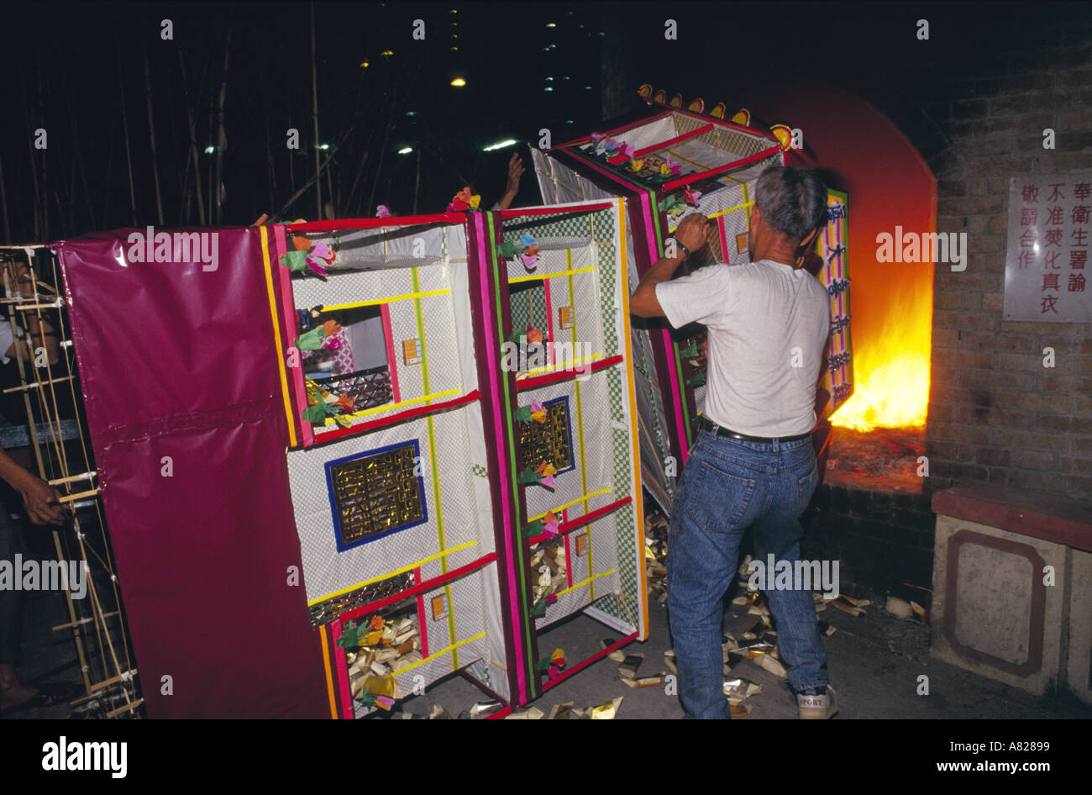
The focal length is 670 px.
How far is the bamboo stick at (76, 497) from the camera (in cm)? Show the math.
Endpoints: (58, 501), (98, 492)
Actual size ≈ 16.2 cm
Size in pixels = √((98 − 58)² + (501 − 492)²) = 41 px
Depth = focal length × actual size / size in pixels = 670 × 16.2 / 41 = 264.7 cm
